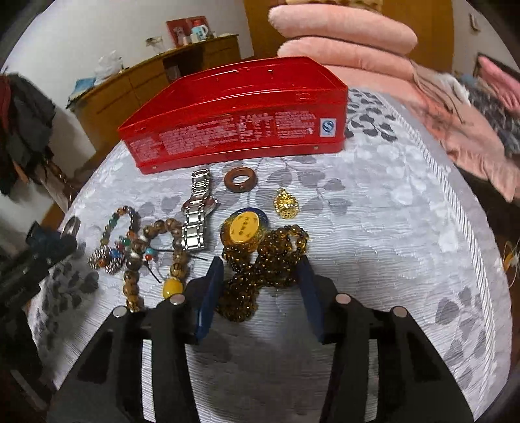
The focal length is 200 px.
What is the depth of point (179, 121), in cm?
16.3
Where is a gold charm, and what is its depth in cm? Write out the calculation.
Position in the image: (286, 205)
Opposite edges: (277, 214), (293, 195)
Size in pixels = √((293 - 277)² + (214 - 195)²) = 25 px
True size ≈ 2.0 cm
Distance from the camera = focal length × true size / size in pixels = 200 × 2.0 / 25 = 16.0 cm
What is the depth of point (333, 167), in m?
0.176
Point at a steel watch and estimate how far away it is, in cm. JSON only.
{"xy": [197, 211], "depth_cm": 14.9}
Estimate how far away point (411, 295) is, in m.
0.094
